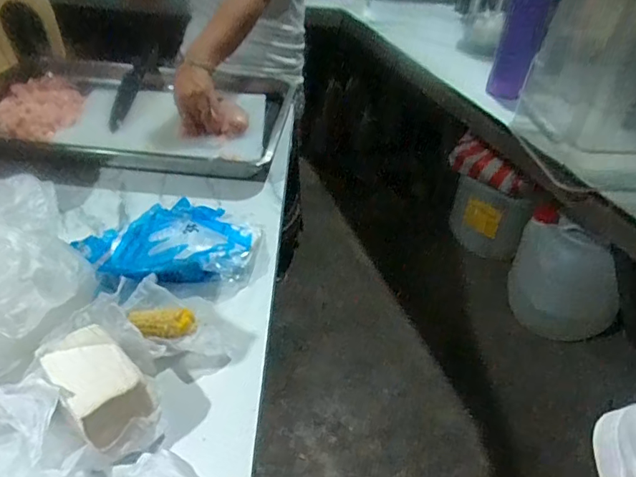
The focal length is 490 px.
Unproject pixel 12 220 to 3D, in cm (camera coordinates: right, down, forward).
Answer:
(-24.9, -1.5, 39.9)

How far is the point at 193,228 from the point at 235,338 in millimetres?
166

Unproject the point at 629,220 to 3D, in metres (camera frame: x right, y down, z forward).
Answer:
(0.512, -0.029, 0.805)

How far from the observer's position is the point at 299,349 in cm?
141.2

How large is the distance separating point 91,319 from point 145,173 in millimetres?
376

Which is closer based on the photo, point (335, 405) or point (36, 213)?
point (36, 213)

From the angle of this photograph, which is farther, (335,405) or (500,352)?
(500,352)

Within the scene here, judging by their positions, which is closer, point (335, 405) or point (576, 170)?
point (576, 170)

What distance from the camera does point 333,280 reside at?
163.1 cm

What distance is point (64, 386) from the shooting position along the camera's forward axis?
39.7 centimetres

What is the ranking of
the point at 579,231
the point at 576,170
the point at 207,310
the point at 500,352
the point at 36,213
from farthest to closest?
the point at 500,352 → the point at 579,231 → the point at 576,170 → the point at 207,310 → the point at 36,213

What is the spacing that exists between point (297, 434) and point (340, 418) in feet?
0.380

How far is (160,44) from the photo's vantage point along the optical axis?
4.559 feet

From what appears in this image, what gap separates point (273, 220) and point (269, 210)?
0.086ft

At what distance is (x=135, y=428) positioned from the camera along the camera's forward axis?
416 mm

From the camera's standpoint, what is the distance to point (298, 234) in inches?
68.04

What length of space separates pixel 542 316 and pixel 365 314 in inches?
21.52

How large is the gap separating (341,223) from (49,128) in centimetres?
135.6

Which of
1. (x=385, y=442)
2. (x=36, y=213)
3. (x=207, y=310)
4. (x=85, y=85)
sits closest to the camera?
(x=36, y=213)

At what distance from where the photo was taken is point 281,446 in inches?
46.54

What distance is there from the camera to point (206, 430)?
1.487 feet

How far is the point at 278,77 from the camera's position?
1151 mm

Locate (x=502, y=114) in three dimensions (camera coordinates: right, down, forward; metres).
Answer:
(0.438, -0.293, 1.164)
